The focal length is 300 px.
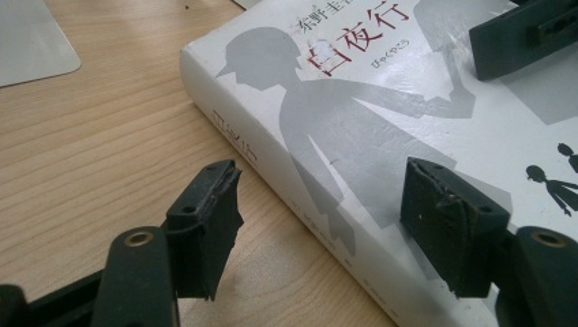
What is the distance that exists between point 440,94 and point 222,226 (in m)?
0.11

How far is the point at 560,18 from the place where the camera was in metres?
0.11

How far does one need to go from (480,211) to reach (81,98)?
7.91 inches

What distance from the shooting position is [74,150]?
14.9cm

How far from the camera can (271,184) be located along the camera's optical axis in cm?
14.7

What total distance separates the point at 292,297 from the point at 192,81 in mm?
120

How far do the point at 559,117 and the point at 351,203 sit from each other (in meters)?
0.10

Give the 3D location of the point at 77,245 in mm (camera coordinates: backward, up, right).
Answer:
(-122, -34, -88)

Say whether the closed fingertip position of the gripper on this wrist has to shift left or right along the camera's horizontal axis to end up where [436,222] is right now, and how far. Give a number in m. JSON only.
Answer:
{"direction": "right", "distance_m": 0.029}

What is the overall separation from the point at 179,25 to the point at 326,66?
0.15 m

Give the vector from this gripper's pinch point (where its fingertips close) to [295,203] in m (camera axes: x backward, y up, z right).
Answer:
(-0.024, -0.011, -0.007)

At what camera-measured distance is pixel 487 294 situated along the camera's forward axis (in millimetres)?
69

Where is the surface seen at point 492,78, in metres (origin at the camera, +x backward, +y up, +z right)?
(-0.127, 0.037, 0.088)

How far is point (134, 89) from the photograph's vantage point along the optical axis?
183 millimetres

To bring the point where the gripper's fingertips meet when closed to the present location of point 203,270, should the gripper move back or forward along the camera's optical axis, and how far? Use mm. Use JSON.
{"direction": "back", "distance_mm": 43}

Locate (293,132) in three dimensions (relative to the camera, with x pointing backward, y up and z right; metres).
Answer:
(-0.131, 0.014, 0.002)

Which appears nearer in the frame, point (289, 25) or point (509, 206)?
point (509, 206)

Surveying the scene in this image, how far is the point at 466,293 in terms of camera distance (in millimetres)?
69

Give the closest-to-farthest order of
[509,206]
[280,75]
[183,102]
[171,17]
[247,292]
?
[509,206]
[247,292]
[280,75]
[183,102]
[171,17]

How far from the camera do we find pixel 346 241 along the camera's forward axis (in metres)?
0.12

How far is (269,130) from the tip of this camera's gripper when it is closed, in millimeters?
34

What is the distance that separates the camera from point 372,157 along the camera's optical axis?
0.369ft

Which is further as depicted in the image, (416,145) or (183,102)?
(183,102)

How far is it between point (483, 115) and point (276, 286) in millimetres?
116

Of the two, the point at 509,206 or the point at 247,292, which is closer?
the point at 509,206

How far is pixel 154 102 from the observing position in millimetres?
179

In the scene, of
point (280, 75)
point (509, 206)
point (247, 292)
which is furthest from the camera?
point (280, 75)
